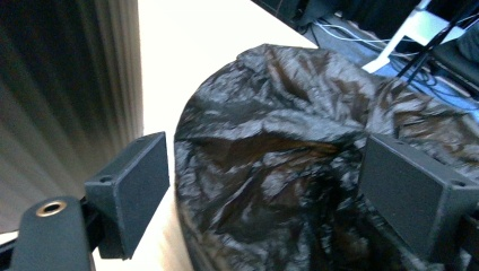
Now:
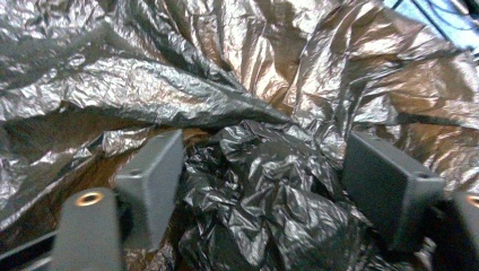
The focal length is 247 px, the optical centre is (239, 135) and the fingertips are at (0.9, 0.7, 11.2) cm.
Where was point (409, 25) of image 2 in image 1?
[423, 95]
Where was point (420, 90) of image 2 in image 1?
[445, 139]
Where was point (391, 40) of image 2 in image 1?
[414, 102]
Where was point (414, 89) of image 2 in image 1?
[440, 138]
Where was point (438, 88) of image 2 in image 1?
[458, 137]
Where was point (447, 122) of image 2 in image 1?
[468, 159]
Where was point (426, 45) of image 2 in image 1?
[437, 107]
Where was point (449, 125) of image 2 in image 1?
[470, 161]
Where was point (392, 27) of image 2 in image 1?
[414, 95]
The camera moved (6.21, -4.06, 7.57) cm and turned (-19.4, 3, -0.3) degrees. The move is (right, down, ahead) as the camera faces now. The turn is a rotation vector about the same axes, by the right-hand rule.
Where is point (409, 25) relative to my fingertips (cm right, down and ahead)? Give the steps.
Match in image 1: (423, 95)
Lens distortion: small, but the point shifts too little to triangulate reliably
Depth ~ 14.4 cm
Right of the camera ~ 10.1 cm
Down from the camera ~ -6.5 cm
Offset = (right, down, depth) - fingertips = (10.1, -6.5, 14.4) - (0.9, 0.7, 11.2) = (9.2, -7.2, 3.2) cm
Would the fingertips close on that exact spot? no
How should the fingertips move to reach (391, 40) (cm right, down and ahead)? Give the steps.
Match in image 1: (414, 102)
Lens distortion: too large to triangulate
Depth ~ 14.0 cm
Right of the camera ~ 8.8 cm
Down from the camera ~ -5.5 cm
Offset = (right, down, depth) - fingertips = (8.8, -5.5, 14.0) - (0.9, 0.7, 11.2) = (7.9, -6.2, 2.8) cm
Would the fingertips close on that exact spot? no
